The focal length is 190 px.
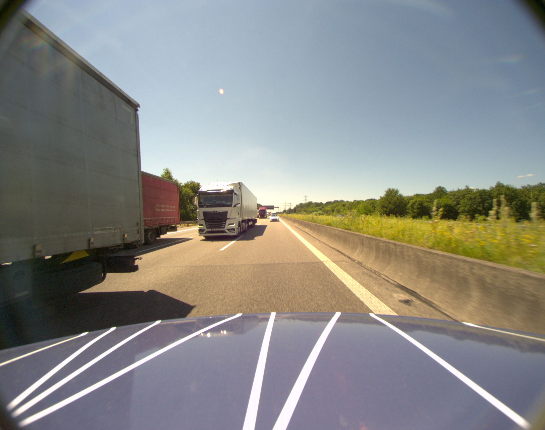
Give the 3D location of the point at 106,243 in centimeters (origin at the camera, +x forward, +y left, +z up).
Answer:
(321, 280, -43)

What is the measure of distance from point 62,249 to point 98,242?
44 centimetres

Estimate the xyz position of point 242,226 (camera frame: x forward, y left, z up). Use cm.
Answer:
(1496, 246, -72)

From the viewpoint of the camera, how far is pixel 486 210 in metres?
60.4

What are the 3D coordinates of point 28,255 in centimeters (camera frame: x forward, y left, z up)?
(222, 284, -44)

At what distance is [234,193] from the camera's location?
12564 millimetres

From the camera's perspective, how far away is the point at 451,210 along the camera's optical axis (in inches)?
2697

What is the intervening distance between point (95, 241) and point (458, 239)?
6752mm

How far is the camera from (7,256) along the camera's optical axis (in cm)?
205

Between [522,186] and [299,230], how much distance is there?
9682 cm

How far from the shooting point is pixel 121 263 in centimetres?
412

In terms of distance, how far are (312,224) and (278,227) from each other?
301 inches

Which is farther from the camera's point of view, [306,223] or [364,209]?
[364,209]

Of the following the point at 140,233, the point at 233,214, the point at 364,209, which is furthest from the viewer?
the point at 364,209

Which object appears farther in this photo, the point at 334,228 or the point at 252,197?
the point at 252,197

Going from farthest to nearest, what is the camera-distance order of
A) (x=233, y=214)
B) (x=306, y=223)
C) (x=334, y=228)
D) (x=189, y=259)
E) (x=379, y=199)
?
1. (x=379, y=199)
2. (x=306, y=223)
3. (x=233, y=214)
4. (x=334, y=228)
5. (x=189, y=259)

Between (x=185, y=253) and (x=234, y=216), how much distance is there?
4283 mm

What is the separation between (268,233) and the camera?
53.0 feet

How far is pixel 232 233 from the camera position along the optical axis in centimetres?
1210

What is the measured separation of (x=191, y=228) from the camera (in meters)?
24.4

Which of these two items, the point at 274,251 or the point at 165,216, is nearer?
the point at 274,251

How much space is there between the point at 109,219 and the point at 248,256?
16.3 ft

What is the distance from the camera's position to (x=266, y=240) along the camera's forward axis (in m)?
12.1
